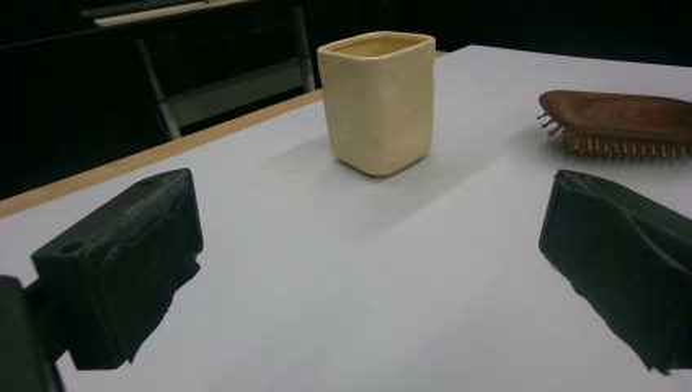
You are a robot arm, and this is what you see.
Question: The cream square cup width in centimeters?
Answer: 9.8 centimeters

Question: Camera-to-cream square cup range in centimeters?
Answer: 28.1 centimeters

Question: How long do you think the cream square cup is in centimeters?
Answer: 14.0 centimeters

